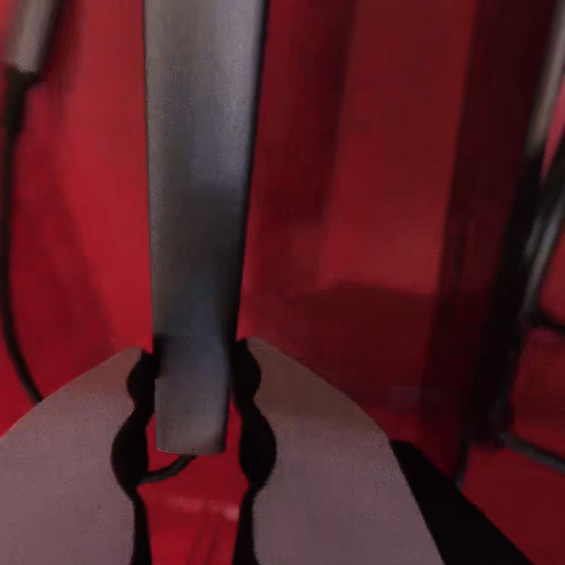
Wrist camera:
depth reading for the surface at <103, 218> (centimetres) = 17.5
the surface at <542, 457> camera distance (centimetres) = 10.2
the surface at <477, 304>/the surface at <487, 382> farther from lens = surface at <477, 304>
the surface at <218, 108> z distance from camera (centimetres) = 10.5
